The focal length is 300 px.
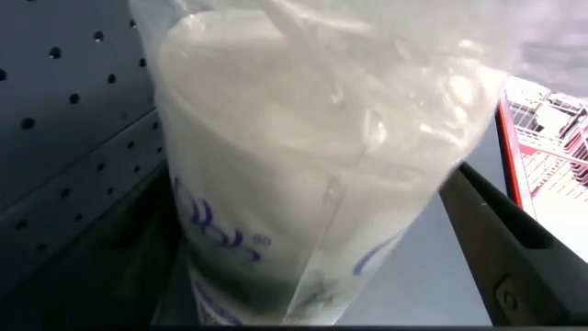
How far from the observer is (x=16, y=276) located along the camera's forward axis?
166 millimetres

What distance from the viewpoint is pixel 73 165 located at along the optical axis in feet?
0.592

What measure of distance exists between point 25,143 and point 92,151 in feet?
0.127

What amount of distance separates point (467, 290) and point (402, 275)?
0.043 meters

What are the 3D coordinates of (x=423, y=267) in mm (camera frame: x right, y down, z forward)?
(89, 70, 209)

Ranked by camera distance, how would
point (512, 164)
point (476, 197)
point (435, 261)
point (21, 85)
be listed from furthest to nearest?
point (512, 164)
point (435, 261)
point (21, 85)
point (476, 197)

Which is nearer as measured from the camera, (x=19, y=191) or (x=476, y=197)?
(x=476, y=197)

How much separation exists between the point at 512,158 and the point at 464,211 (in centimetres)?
27.2

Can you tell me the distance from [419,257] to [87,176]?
0.763 feet

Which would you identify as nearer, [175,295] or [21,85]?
[21,85]

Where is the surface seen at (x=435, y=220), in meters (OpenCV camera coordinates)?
(0.112, 0.042, 0.241)

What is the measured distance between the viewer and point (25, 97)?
5.70 inches

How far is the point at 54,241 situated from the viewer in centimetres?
18.1

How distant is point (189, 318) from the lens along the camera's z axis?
178 mm

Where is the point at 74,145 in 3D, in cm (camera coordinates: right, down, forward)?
(-13.4, -1.3, 17.7)

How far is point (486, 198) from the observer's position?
93 mm

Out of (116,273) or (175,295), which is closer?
(116,273)

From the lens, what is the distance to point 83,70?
0.539 ft

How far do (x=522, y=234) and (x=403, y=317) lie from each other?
126 mm

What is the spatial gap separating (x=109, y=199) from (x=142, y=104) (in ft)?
0.237

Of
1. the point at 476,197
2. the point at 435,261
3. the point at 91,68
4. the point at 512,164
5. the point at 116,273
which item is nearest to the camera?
the point at 116,273

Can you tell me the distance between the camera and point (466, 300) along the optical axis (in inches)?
7.63

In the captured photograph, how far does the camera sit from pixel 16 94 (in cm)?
14.1
